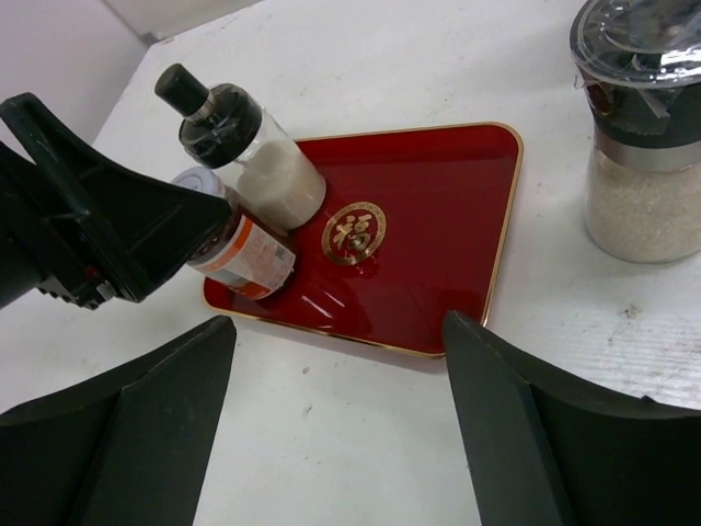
Camera-wise, the spot at pixel <75, 361> or the spot at pixel <151, 221>, which is closer? -> the spot at pixel <151, 221>
camera to the spot at pixel <300, 364> distance pls
Give it in inches. No need to be exact. -> 12 inches
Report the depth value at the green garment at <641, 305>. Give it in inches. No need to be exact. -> I can't answer that: there isn't a green garment in the photo.
Does the photo show a jar? Write 1 for yes and 0 for no. -> 1
